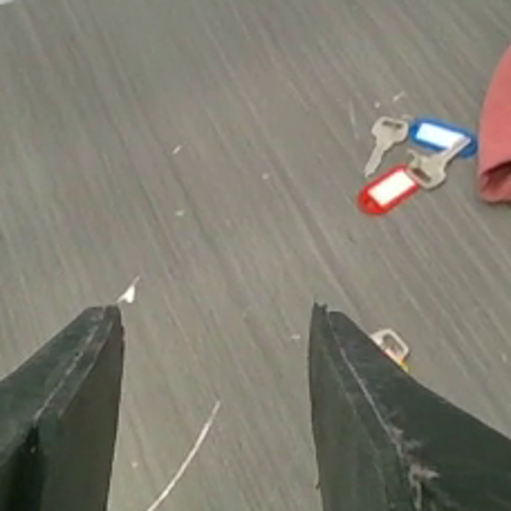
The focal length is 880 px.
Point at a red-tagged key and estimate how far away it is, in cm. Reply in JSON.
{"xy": [388, 189], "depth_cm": 59.3}
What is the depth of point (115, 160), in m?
0.636
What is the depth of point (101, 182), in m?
0.626
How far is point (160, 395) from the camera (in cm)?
52.6
